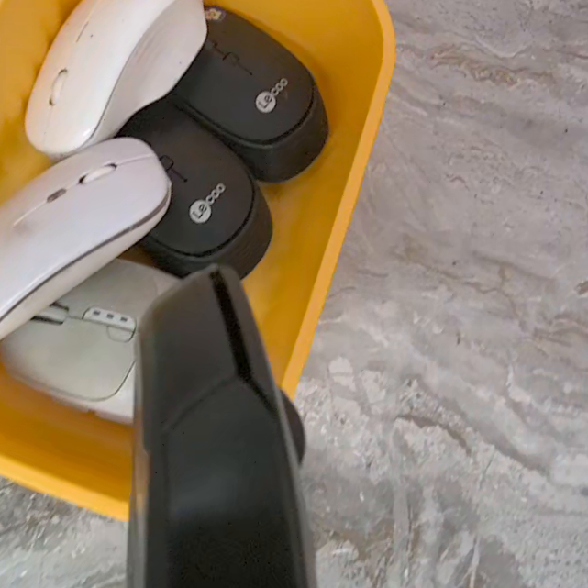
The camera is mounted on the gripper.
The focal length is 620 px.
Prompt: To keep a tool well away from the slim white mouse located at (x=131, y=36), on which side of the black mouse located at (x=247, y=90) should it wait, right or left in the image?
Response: Right

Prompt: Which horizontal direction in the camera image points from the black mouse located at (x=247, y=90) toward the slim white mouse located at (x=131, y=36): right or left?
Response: Left

